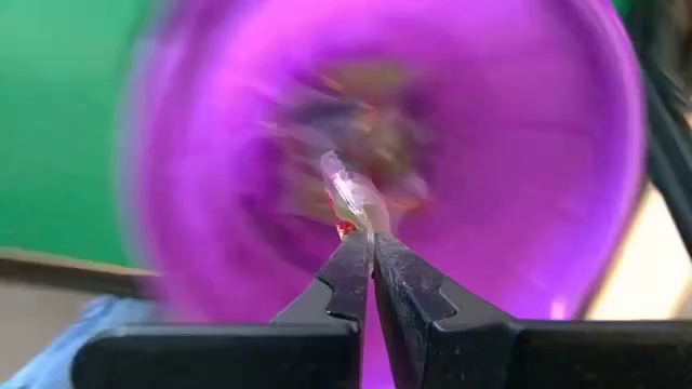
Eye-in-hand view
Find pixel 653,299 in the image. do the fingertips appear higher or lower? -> Higher
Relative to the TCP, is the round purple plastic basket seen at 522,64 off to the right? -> Yes
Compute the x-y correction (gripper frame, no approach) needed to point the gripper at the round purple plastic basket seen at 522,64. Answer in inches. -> Right 2.4 inches; up 2.2 inches
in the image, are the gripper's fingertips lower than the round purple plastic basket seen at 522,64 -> Yes
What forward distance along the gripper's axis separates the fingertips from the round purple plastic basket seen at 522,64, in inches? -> Roughly 2.0 inches
